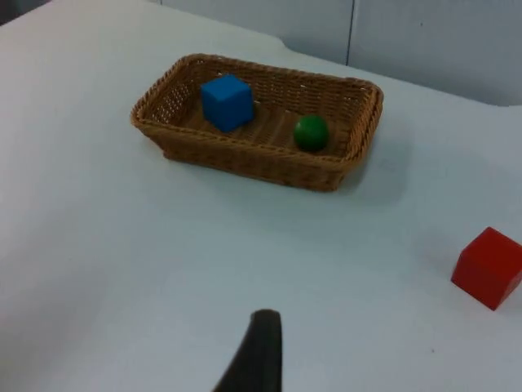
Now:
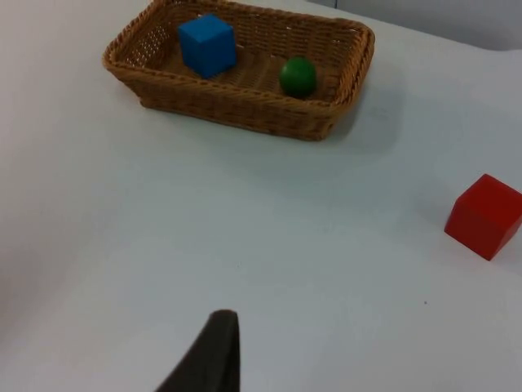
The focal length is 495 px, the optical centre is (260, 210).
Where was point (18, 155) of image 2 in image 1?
[50, 204]
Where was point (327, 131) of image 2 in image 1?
[338, 183]
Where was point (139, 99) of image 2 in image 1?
[163, 151]
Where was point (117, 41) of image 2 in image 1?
[144, 99]
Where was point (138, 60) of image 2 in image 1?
[162, 115]
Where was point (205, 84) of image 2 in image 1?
[224, 140]
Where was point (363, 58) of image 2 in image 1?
[372, 116]
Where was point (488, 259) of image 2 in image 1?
[493, 309]
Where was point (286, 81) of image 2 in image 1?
[300, 136]
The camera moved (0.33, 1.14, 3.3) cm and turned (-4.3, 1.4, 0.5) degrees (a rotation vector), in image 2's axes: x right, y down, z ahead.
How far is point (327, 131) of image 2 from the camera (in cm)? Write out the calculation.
Match in image 1: (338, 183)
Lens distortion: small
With the camera's turn undone = (338, 183) rotated by (4.3, -1.4, -0.5) degrees = (326, 145)
Parallax in y = 145 - 131 = 14 px
Pixels from centre = 145 - 210 = -65 px
Depth = (focal length · move down - pixels from centre · move ahead) / parallax = (495 · 1.14 - (-65) · 3.3) / 14 = (564.3 - (-214.5)) / 14 = 778.8 / 14 = 55.6 cm
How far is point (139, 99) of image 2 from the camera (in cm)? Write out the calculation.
Match in image 1: (163, 151)
Lens distortion: small
With the camera's turn undone = (163, 151) rotated by (4.3, -1.4, -0.5) degrees = (148, 113)
Parallax in y = 113 - 99 = 14 px
Pixels from centre = 113 - 210 = -97 px
Depth = (focal length · move down - pixels from centre · move ahead) / parallax = (495 · 1.14 - (-97) · 3.3) / 14 = (564.3 - (-320.1)) / 14 = 884.4 / 14 = 63.2 cm
